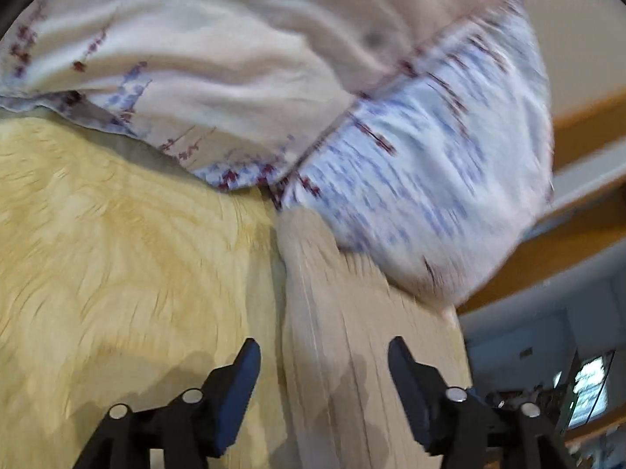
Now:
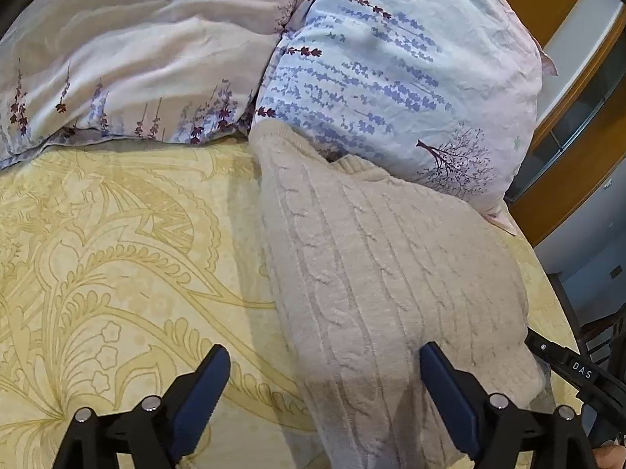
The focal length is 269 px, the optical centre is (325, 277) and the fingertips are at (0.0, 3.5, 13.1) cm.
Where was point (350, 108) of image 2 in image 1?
[390, 220]
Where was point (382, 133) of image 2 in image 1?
[402, 249]
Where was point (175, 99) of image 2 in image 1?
[228, 137]
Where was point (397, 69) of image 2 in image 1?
[444, 195]
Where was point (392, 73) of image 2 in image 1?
[439, 198]
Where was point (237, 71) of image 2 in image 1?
[306, 129]
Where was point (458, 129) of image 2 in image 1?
[458, 256]
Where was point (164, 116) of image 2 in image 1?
[205, 147]
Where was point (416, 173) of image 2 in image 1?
[408, 282]
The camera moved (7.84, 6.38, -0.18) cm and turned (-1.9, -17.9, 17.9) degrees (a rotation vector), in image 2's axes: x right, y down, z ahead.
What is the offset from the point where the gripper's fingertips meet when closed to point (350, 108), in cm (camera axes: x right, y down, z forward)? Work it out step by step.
Match in image 1: (390, 220)
Lens distortion: noticeable, but triangulation still works here
Without the rotation = (390, 220) rotated by (1.9, 17.9, -17.9) degrees = (463, 169)
Shift in x = 463 − 350 = 113 px
Pixels from centre = 463 − 325 = 138 px
Depth = (focal length × move right − pixels from centre × move ahead) / shift = (269 × 7.84 − 138 × (-0.18)) / 113 = (2108.96 − (-24.84)) / 113 = 2133.8 / 113 = 18.9 cm
Right of the camera ≈ 2.0 cm
Down from the camera ≈ -13.9 cm
Offset = (right, down, depth) − fingertips = (2.0, -13.9, 18.9) − (0.0, 3.5, 13.1) = (2.0, -17.4, 5.8) cm
Would closing now pinch that exact spot? no
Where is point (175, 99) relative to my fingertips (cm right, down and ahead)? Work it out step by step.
Match in image 1: (228, 137)
Lens distortion: too large to triangulate
Estimated depth ≈ 14.9 cm
Right of the camera ≈ -11.6 cm
Down from the camera ≈ -13.7 cm
Offset = (right, down, depth) − fingertips = (-11.6, -13.7, 14.9) − (0.0, 3.5, 13.1) = (-11.6, -17.2, 1.8) cm
Would closing now pinch that exact spot? no
